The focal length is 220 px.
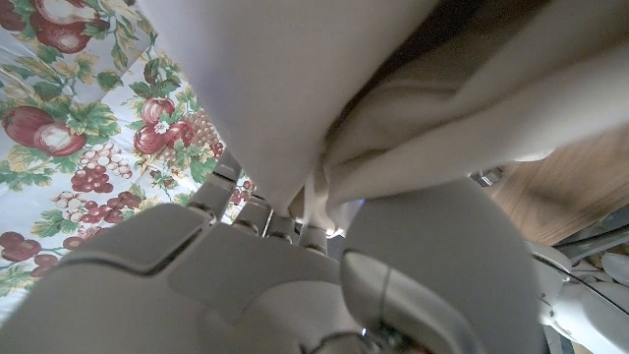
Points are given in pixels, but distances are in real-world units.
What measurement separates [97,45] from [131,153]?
0.613 ft

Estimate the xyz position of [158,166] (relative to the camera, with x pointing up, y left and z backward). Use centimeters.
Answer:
(3.4, 36.0, -51.9)

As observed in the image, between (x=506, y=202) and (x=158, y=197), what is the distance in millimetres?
719

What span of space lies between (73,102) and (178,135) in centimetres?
18.5

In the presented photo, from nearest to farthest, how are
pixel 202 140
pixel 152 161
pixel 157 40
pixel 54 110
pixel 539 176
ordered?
1. pixel 539 176
2. pixel 54 110
3. pixel 157 40
4. pixel 152 161
5. pixel 202 140

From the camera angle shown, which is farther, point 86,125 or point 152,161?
point 152,161

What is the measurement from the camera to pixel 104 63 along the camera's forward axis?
38.5 cm

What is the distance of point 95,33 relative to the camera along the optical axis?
0.375 metres

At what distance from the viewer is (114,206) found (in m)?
0.474

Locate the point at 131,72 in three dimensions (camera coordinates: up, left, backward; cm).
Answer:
(18.8, 33.2, -40.5)

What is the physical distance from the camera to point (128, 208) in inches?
19.44

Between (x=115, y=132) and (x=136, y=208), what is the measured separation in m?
0.168

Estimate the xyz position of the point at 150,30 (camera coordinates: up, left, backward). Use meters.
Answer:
(0.270, 0.307, -0.421)

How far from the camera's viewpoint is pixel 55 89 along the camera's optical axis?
1.150 feet

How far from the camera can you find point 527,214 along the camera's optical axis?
353 millimetres

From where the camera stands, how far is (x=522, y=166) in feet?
0.984

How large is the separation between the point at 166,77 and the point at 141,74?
0.045m

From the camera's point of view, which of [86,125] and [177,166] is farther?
[177,166]

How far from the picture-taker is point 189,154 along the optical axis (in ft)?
1.843

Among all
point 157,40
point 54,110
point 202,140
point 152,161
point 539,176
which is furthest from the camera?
point 202,140

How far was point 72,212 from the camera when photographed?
0.426 metres

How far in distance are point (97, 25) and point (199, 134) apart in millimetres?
246

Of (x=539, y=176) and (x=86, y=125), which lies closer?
(x=539, y=176)
